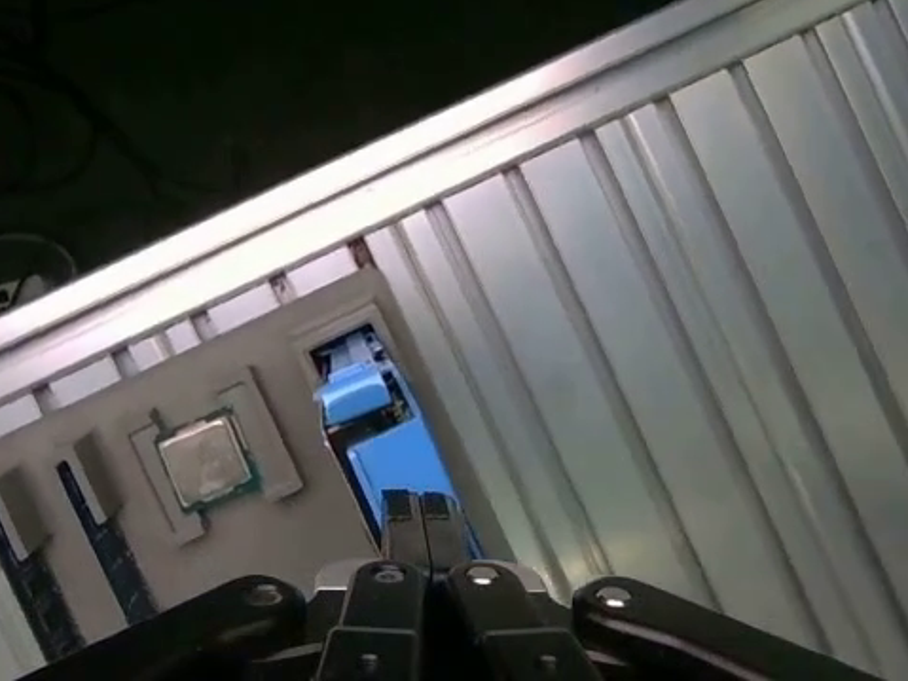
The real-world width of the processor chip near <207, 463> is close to 3.5 centimetres.
